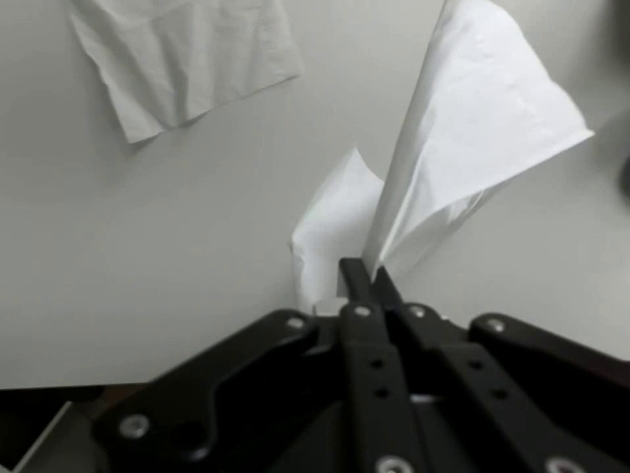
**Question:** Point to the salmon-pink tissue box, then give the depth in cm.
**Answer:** salmon-pink tissue box not found

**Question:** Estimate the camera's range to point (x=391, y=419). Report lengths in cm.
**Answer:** 8.2

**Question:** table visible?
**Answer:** yes

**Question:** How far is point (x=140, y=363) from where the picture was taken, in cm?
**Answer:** 68.0

